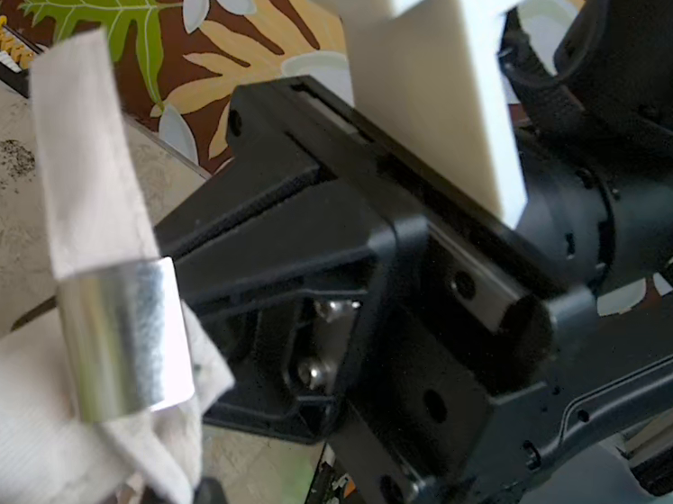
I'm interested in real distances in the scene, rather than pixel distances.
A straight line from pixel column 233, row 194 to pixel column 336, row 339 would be 1.5 in long.
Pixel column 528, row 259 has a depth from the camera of 5.4 in.
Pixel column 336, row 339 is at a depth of 5.7 in.
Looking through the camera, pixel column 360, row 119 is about 6.6 in away.
